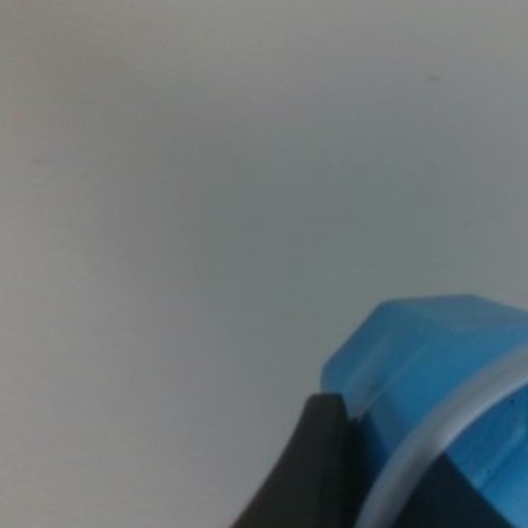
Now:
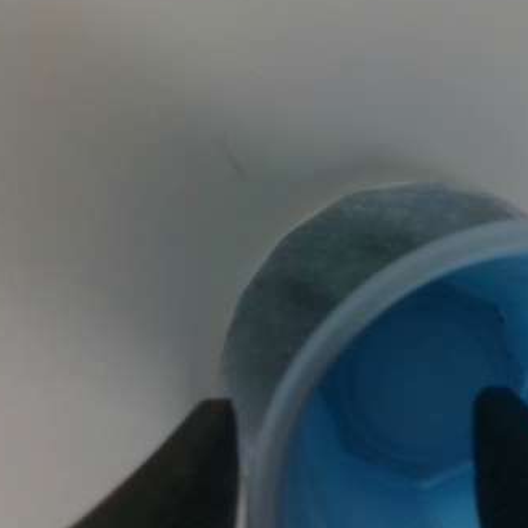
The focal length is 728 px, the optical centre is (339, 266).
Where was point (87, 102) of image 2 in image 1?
out of view
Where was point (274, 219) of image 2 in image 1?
out of view
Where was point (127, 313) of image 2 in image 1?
out of view
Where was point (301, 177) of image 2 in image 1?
out of view
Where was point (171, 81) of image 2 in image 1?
out of view
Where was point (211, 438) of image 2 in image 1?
on the gripper
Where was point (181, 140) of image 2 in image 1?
out of view
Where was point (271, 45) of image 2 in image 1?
out of view
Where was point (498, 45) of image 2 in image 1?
out of view
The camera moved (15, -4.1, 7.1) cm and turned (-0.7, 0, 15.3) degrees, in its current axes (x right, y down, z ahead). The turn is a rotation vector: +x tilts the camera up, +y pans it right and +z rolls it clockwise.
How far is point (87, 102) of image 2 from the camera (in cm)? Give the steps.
In image 1: out of view, so can't triangulate
Depth ≈ 16.2 cm
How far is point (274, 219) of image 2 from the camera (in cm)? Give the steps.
In image 1: out of view, so can't triangulate
Depth ≈ 16.9 cm
